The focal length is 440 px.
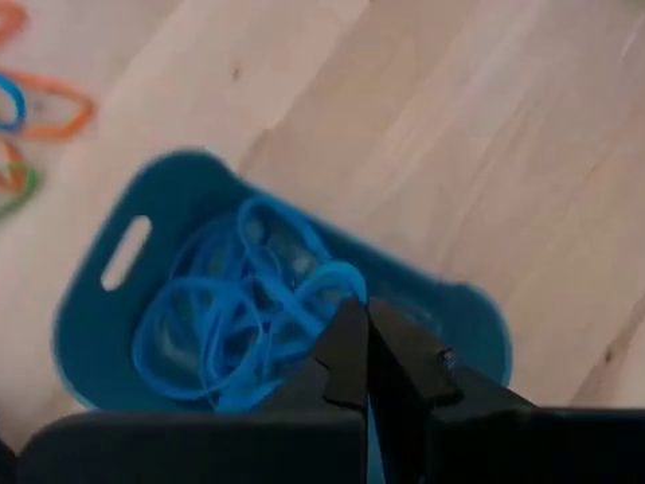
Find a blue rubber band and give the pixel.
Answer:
(344, 292)

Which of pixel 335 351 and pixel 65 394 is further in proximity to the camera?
pixel 65 394

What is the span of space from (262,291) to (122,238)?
0.07 m

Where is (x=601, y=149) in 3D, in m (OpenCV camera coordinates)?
(0.136, -0.045, 0.212)

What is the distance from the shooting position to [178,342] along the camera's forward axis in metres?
0.21

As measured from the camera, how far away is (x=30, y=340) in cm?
22.7

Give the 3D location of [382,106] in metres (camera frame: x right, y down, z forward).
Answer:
(0.031, -0.070, 0.227)

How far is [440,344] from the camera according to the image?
0.253 ft

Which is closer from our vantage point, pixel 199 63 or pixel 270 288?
pixel 270 288

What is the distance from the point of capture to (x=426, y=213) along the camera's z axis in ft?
0.71

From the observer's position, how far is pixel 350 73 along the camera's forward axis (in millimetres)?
231

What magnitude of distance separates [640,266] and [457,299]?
101mm

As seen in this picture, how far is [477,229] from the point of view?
0.21 m

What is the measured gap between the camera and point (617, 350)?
7.77 inches

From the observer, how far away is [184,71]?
0.24 meters

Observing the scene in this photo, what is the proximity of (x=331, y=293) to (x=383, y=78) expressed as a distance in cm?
11.6

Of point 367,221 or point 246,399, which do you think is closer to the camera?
point 246,399

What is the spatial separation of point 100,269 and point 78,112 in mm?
120
